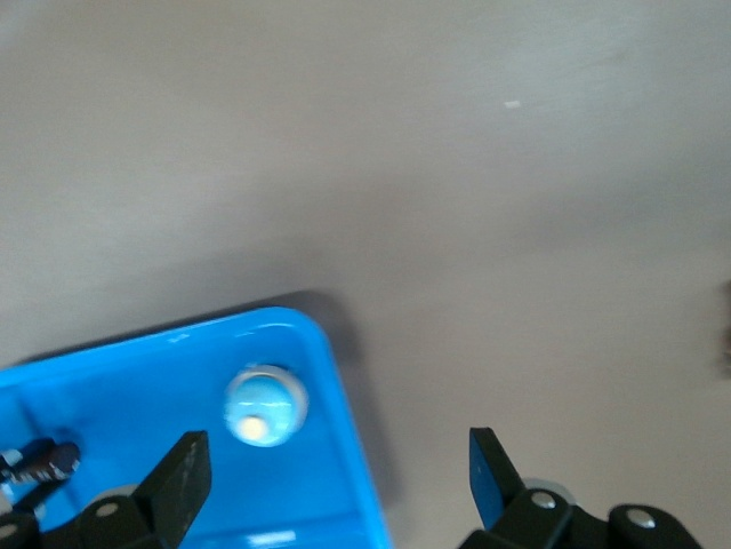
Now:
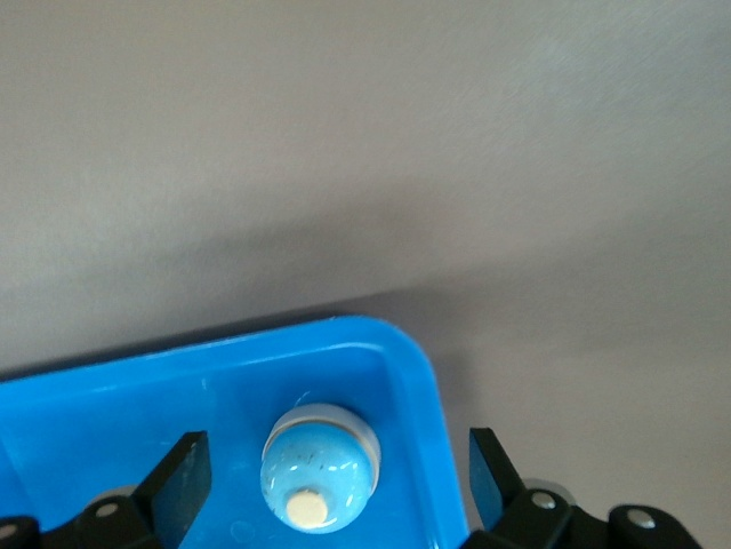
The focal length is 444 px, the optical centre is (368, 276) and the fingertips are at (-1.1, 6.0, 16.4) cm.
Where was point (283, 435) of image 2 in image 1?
[241, 384]
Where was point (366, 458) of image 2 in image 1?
[293, 399]
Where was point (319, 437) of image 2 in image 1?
[262, 385]
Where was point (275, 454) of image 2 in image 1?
[234, 395]
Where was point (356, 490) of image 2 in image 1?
[286, 419]
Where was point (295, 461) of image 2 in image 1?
[246, 400]
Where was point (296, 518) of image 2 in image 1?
[246, 435]
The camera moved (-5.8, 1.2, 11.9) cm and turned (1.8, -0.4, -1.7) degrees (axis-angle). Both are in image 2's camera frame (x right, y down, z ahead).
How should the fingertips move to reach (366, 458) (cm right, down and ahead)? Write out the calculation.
Same point in image 1: (293, 399)
Lens distortion: small
Without the rotation = (293, 399) rotated by (-1.8, 0.4, 1.7) degrees = (292, 412)
Shift in x = 292 - 366 = -74 px
Pixels from centre = 292 - 368 = -76 px
Depth = (focal length * move right - pixels from centre * move ahead) / shift = (444 * (-5.8) - (-76) * 11.9) / (-74) = (-2575.2 - (-904.4)) / (-74) = -1670.8 / (-74) = 22.6 cm
Right of the camera = (x - centre x) * depth / focal length = (366 - 368) * 22.6 / 444 = -0.1 cm
Down from the camera = (y - centre y) * depth / focal length = (458 - 276) * 22.6 / 444 = 9.3 cm
Offset = (right, down, depth) - fingertips = (-0.1, 9.3, 22.6) - (-1.1, 6.0, 16.4) = (1.0, 3.3, 6.2) cm
Between the fingers? no
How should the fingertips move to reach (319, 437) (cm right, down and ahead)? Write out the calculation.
Same point in image 1: (262, 385)
Lens distortion: small
Without the rotation = (262, 385) rotated by (-1.8, 0.4, 1.7) degrees = (261, 397)
Shift in x = 261 - 319 = -58 px
Pixels from centre = 261 - 368 = -107 px
Depth = (focal length * move right - pixels from centre * move ahead) / shift = (444 * (-5.8) - (-107) * 11.9) / (-58) = (-2575.2 - (-1273.3)) / (-58) = -1301.9 / (-58) = 22.4 cm
Right of the camera = (x - centre x) * depth / focal length = (319 - 368) * 22.4 / 444 = -2.5 cm
Down from the camera = (y - centre y) * depth / focal length = (437 - 276) * 22.4 / 444 = 8.1 cm
Offset = (right, down, depth) - fingertips = (-2.5, 8.1, 22.4) - (-1.1, 6.0, 16.4) = (-1.4, 2.1, 6.0) cm
Between the fingers? no
